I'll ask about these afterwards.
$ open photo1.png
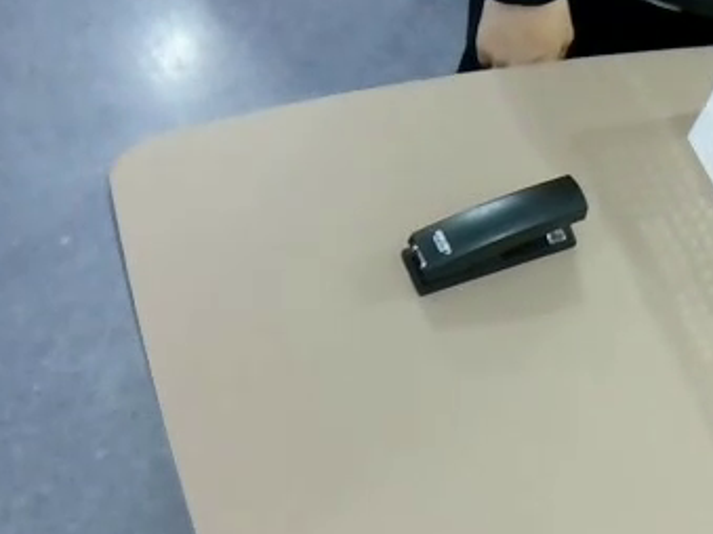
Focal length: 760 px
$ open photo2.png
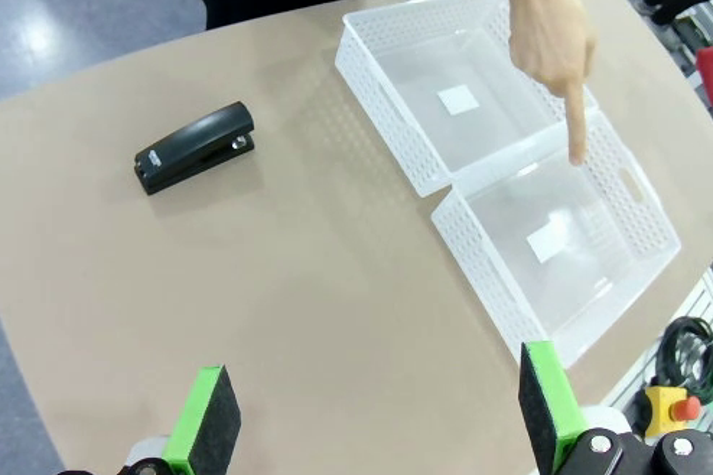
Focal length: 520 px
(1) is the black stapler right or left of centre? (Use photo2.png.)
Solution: Left.
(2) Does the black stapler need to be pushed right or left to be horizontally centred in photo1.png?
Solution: Left.
